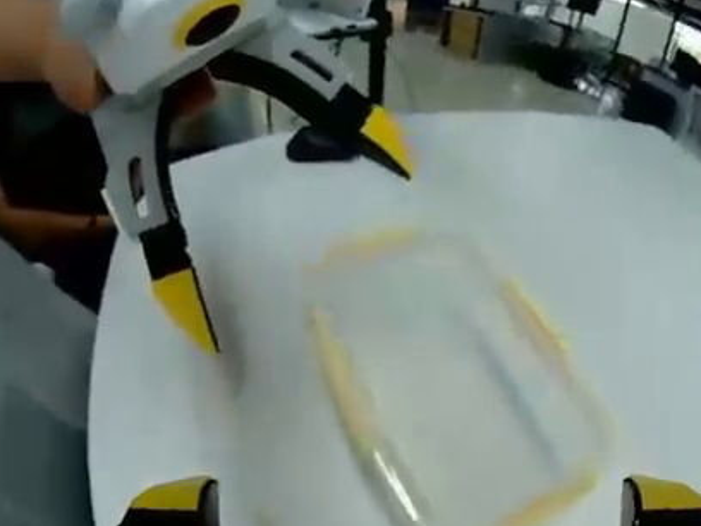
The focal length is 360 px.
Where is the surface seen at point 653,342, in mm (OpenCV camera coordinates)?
(264, 63, 232)

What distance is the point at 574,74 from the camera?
365.8cm

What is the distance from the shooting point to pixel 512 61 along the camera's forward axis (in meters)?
3.93

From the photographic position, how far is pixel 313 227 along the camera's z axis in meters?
0.35

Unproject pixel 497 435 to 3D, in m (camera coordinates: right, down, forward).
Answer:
(0.090, 0.108, 0.197)

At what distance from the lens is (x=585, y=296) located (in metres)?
0.28

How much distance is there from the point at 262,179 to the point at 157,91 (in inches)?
11.63

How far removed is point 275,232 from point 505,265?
0.22 m

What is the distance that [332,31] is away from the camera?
19.33 inches

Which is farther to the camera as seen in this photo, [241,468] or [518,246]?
[518,246]

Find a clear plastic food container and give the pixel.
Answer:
(456,387)

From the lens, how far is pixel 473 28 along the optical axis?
3779 millimetres

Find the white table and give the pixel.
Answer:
[688, 267]

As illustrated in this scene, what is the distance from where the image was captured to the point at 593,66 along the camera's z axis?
3683mm

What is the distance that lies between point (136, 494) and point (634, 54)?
5998 millimetres

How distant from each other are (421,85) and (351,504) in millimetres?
3474

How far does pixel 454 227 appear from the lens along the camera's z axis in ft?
1.13

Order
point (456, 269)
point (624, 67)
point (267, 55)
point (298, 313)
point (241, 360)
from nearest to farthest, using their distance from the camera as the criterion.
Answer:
point (267, 55) → point (241, 360) → point (298, 313) → point (456, 269) → point (624, 67)

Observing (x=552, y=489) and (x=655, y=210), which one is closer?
(x=552, y=489)
